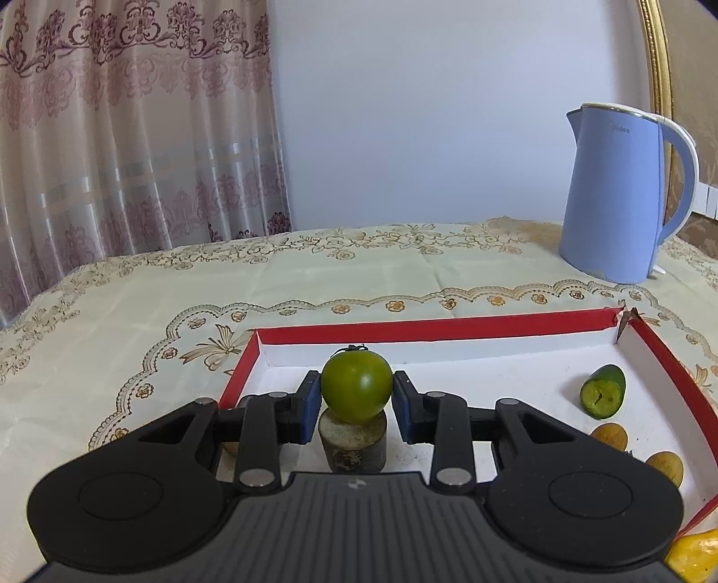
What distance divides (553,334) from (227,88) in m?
1.140

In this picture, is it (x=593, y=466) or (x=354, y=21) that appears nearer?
(x=593, y=466)

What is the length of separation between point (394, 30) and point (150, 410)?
3.677ft

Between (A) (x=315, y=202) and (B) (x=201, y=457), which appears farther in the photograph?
(A) (x=315, y=202)

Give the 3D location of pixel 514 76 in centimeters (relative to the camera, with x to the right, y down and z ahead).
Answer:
(45.6, -64.1, 73.5)

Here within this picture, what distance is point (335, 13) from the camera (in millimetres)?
817

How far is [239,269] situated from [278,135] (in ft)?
2.947

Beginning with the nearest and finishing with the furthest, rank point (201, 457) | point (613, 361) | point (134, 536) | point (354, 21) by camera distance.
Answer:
point (134, 536), point (201, 457), point (613, 361), point (354, 21)

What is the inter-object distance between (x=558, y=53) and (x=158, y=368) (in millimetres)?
1122

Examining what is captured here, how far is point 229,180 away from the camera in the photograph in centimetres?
103.5

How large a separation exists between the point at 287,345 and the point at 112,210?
784 millimetres

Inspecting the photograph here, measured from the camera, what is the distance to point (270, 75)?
3.275ft

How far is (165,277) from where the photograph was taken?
426 millimetres

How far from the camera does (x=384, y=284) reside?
365mm

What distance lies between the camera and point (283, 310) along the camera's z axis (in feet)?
1.086

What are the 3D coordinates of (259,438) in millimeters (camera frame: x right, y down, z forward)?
(-23, 34, 73)

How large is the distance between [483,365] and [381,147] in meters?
0.950

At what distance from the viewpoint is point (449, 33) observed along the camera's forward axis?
741 mm

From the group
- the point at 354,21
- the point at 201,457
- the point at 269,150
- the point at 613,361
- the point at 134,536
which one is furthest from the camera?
the point at 269,150

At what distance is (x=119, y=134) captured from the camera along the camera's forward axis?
2.107 ft

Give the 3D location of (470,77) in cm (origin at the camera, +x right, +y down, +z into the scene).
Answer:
(33.7, -65.0, 79.5)

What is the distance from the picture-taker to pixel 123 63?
1.797ft

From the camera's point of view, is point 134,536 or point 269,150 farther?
point 269,150
